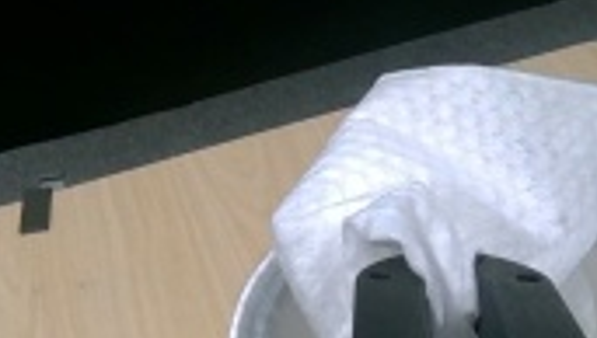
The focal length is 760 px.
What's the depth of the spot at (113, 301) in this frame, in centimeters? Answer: approximately 52.9 centimeters
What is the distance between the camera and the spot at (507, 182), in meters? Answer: approximately 0.133 meters
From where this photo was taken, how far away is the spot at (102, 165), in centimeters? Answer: approximately 145.6 centimeters
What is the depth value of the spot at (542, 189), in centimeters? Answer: approximately 13.3 centimeters
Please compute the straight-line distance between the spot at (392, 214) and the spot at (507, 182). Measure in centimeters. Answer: approximately 2.8 centimeters
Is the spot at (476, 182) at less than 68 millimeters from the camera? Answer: no
